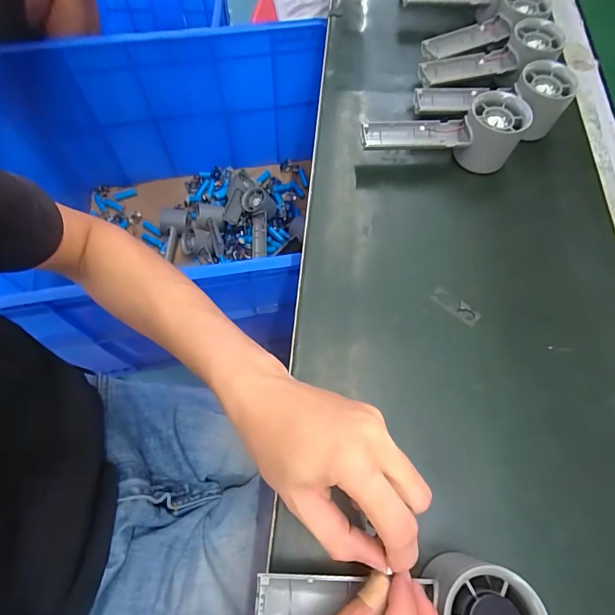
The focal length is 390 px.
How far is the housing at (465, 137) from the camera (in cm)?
40.6
